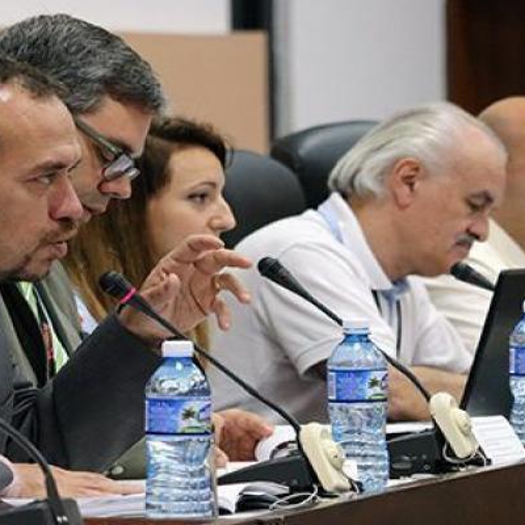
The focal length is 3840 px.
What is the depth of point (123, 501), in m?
4.299
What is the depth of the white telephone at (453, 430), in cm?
523.3
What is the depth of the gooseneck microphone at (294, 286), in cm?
549.2
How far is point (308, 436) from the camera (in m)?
4.730
